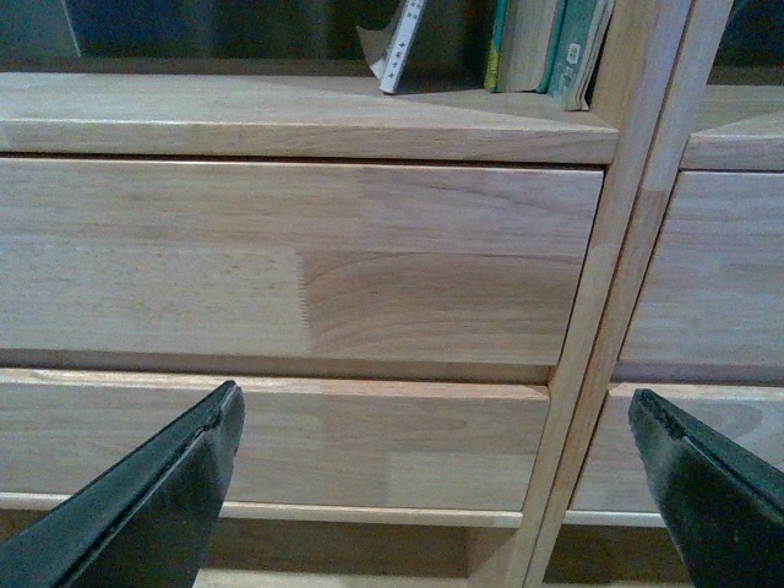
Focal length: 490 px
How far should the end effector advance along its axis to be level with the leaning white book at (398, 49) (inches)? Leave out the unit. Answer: 11.1
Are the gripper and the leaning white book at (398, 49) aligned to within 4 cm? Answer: nope
